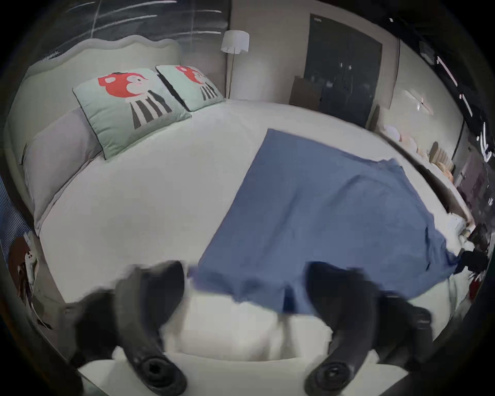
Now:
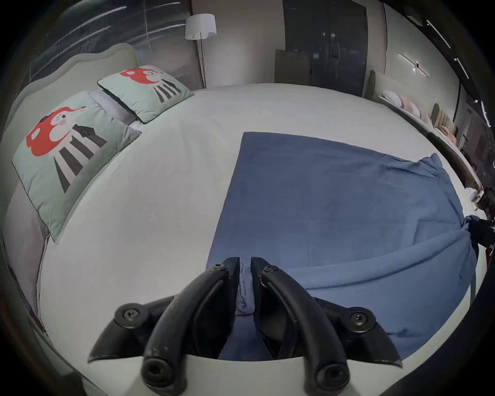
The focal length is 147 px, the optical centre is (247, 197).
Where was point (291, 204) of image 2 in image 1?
[290, 151]
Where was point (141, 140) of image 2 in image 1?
[191, 120]
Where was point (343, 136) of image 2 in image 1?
[324, 140]
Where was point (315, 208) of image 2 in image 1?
[300, 154]
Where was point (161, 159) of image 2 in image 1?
[219, 130]
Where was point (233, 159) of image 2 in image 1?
[263, 136]
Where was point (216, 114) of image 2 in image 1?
[249, 117]
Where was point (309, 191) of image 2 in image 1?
[298, 150]
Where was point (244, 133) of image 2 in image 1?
[268, 129]
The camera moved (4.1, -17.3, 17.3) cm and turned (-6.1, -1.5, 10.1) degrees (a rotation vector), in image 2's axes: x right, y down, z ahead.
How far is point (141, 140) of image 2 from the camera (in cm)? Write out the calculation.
In image 1: (191, 120)
Lens distortion: too large to triangulate
Depth ~ 33.5 cm
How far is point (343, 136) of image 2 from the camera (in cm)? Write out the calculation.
In image 1: (324, 140)
Lens distortion: too large to triangulate
Depth ~ 25.2 cm
